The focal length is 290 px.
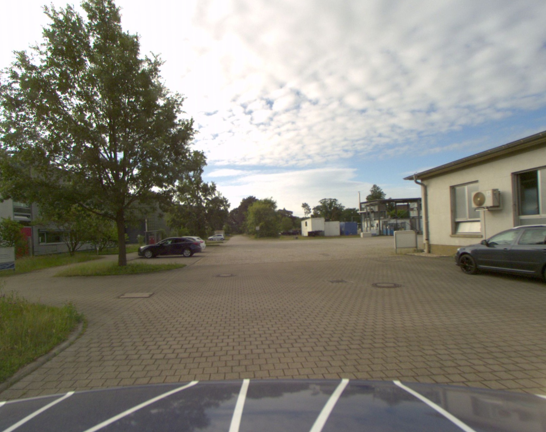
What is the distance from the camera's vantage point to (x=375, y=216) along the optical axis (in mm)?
62531

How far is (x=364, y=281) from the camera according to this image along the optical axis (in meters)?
10.7

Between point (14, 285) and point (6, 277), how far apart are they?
8.12ft

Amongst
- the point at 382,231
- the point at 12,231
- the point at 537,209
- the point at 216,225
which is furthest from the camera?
the point at 382,231

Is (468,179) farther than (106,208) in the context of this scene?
Yes

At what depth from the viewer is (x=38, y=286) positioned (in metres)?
9.64

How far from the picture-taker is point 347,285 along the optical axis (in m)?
10.1

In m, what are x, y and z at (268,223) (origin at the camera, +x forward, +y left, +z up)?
(68.80, 1.45, -1.90)

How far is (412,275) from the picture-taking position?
11.4 metres

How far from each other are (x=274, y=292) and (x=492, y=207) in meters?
8.81

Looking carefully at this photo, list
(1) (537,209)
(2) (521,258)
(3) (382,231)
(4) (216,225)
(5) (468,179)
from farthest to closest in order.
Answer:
(3) (382,231) → (4) (216,225) → (5) (468,179) → (1) (537,209) → (2) (521,258)

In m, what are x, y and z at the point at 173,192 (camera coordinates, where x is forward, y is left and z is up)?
(13.06, 4.59, 1.03)

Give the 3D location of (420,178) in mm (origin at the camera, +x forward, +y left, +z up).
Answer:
(15751, -7345, 1841)

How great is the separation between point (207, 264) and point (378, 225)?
5125 centimetres

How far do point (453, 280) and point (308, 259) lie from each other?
30.0 feet

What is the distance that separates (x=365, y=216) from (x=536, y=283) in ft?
185

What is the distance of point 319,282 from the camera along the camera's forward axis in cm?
1093

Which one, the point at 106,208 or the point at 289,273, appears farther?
the point at 289,273

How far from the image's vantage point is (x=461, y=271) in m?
9.83

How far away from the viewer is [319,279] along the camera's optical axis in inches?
450

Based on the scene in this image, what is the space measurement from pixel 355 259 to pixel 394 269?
4950mm

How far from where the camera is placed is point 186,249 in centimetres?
2040

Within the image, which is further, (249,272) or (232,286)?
(249,272)
